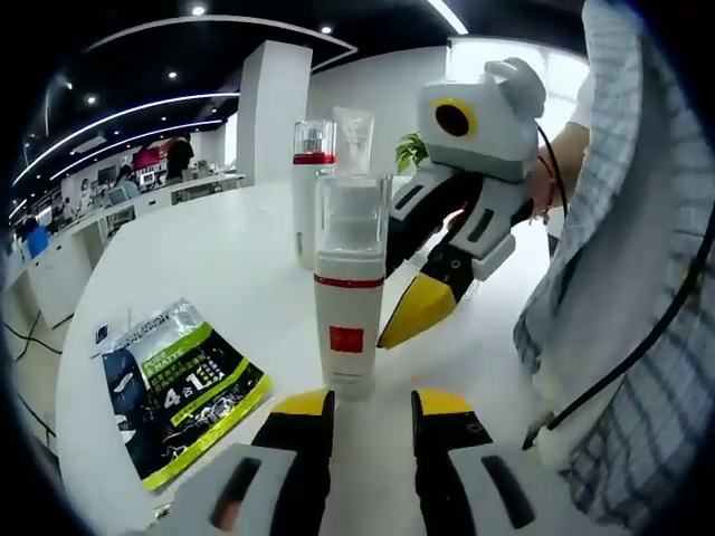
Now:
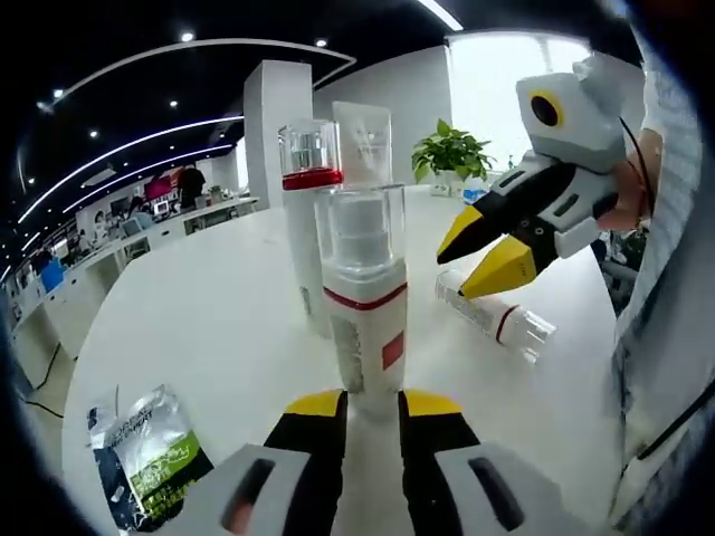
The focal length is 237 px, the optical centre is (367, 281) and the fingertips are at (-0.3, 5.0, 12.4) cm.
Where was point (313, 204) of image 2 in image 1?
[315, 181]
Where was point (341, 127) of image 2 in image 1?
[337, 125]
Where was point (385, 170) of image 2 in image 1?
[364, 160]
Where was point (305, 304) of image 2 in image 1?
[297, 247]
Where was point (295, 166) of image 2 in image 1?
[304, 149]
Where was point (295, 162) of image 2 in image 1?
[304, 147]
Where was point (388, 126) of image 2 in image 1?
[372, 126]
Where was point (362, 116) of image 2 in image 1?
[353, 118]
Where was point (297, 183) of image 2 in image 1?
[305, 161]
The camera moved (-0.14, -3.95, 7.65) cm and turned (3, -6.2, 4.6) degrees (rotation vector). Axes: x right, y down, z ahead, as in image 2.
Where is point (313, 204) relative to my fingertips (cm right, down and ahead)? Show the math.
Match in image 1: (315, 181)
Lens distortion: too large to triangulate
Depth ≈ 14.9 cm
Right of the camera ≈ -3.6 cm
Down from the camera ≈ -5.1 cm
Offset = (right, down, depth) - fingertips = (-3.6, -5.1, 14.9) - (-0.3, 5.0, 12.4) = (-3.3, -10.1, 2.5) cm
Between the fingers? no
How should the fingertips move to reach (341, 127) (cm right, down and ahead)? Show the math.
Match in image 1: (337, 125)
Lens distortion: too large to triangulate
Depth ≈ 15.2 cm
Right of the camera ≈ -2.0 cm
Down from the camera ≈ -11.8 cm
Offset = (right, down, depth) - fingertips = (-2.0, -11.8, 15.2) - (-0.3, 5.0, 12.4) = (-1.7, -16.8, 2.8) cm
Between the fingers? no
